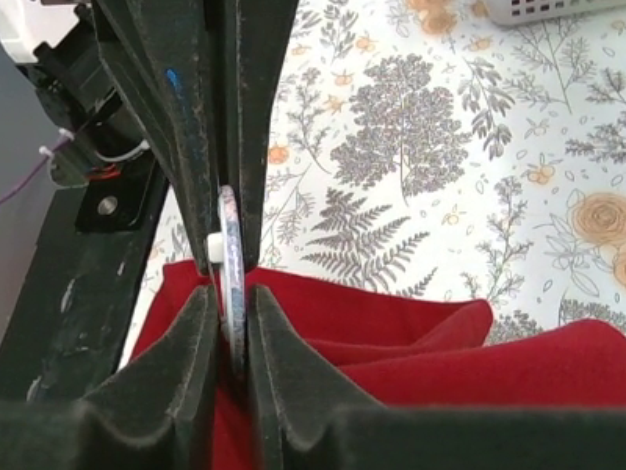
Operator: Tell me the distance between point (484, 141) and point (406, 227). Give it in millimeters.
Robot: ~91 mm
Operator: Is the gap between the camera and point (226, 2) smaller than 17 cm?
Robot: yes
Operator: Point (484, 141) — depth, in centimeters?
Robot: Somewhere near 47 cm.
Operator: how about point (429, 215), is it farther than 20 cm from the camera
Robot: yes
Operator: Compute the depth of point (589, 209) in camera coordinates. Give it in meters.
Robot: Roughly 0.42 m.
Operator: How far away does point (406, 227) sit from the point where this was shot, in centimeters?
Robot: Its depth is about 45 cm.
